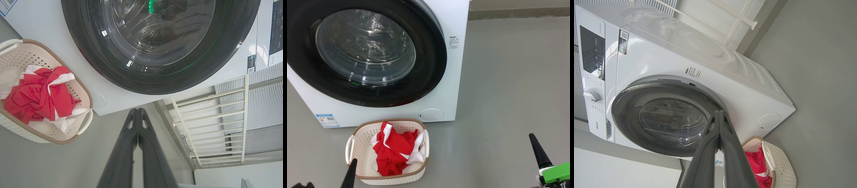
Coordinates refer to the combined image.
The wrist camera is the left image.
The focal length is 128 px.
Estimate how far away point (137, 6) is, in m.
0.37
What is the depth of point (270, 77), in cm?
138.9
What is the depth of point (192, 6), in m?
0.33
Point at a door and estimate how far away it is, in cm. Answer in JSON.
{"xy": [85, 52], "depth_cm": 39.1}
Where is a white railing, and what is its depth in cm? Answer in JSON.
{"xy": [218, 117], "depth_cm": 179.1}
